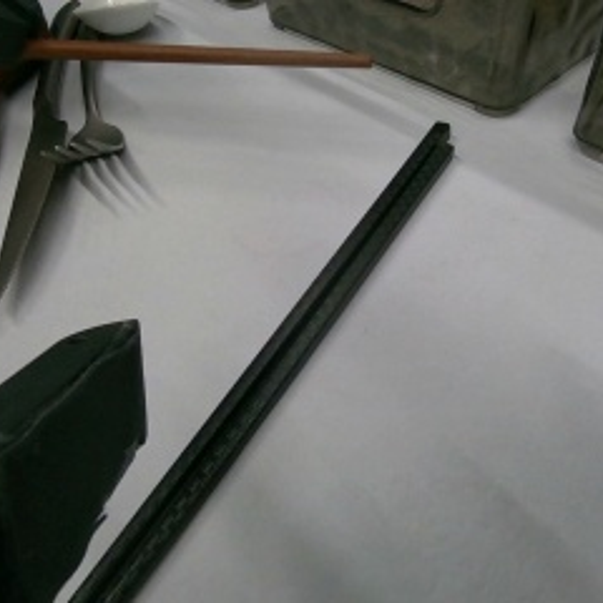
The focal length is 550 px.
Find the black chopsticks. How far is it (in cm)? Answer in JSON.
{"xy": [305, 340], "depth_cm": 15.2}
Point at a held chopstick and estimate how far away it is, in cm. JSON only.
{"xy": [179, 51], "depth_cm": 21.2}
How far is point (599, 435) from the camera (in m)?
0.13
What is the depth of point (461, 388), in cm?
14.1
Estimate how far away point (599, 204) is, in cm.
17.9
